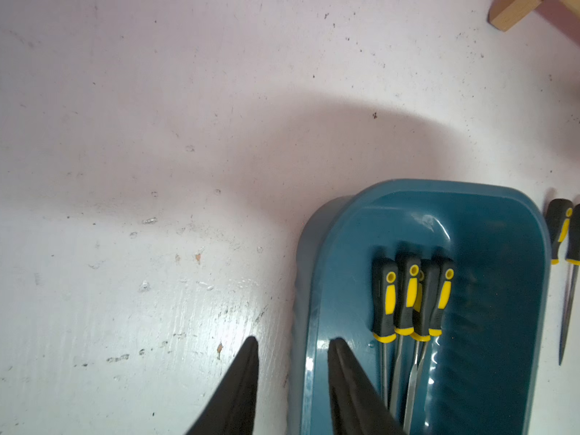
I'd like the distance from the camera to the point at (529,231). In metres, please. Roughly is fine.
0.16
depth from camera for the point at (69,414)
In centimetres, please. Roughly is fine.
15
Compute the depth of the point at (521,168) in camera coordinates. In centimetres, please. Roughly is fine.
23
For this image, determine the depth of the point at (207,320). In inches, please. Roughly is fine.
6
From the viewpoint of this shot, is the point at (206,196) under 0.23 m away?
yes
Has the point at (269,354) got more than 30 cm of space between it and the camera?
no
